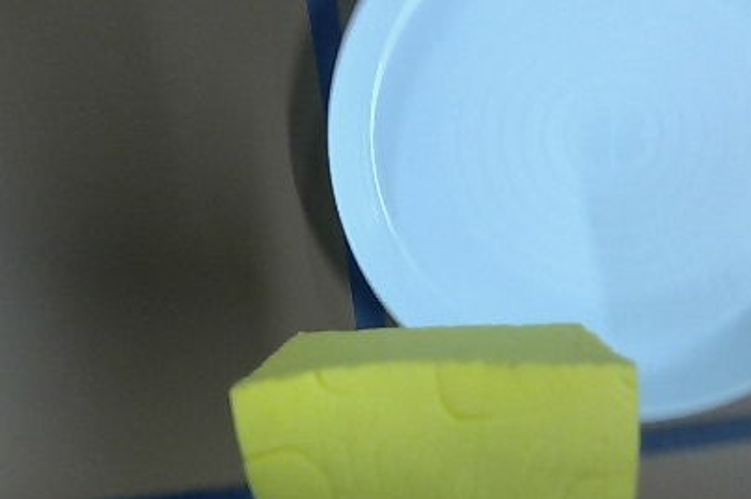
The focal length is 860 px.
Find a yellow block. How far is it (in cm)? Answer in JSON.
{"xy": [438, 481], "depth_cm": 13.5}
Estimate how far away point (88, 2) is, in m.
0.285
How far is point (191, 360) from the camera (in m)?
0.298
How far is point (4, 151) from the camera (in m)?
0.292
